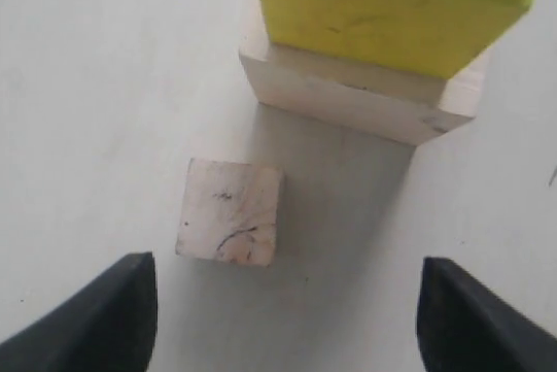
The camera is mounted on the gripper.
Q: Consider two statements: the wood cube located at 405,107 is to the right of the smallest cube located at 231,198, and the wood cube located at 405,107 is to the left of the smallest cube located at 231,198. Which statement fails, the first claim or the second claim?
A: The second claim.
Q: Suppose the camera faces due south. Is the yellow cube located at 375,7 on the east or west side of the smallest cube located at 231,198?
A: West.
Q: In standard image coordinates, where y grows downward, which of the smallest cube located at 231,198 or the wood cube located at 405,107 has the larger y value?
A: The smallest cube.
